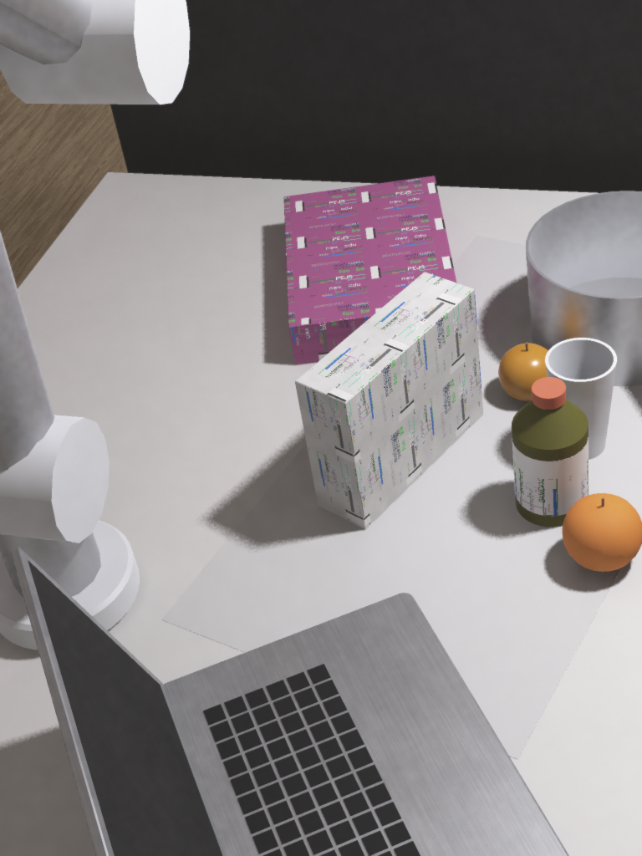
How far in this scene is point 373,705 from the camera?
3.637 ft

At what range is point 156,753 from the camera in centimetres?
101.4

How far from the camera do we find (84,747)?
0.872 m

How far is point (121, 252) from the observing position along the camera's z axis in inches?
67.61

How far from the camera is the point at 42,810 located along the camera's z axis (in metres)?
1.089

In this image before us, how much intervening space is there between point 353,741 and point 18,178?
9.149ft

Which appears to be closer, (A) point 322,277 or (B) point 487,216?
(A) point 322,277

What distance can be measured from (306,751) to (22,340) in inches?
15.92

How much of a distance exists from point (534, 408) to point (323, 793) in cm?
38.8

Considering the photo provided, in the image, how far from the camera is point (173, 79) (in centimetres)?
106.7

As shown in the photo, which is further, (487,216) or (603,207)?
(487,216)

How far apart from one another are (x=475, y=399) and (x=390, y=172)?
57.7 centimetres

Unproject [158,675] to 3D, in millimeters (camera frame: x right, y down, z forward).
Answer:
(-144, 220, 1180)

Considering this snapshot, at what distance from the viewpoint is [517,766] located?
106.0 centimetres

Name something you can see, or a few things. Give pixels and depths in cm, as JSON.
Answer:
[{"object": "bottle", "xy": [549, 454], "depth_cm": 119.1}]

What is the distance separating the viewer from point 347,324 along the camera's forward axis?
1.456 m

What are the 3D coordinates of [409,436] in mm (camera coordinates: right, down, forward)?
(85, 8, 1283)

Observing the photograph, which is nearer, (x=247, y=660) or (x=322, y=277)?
(x=247, y=660)
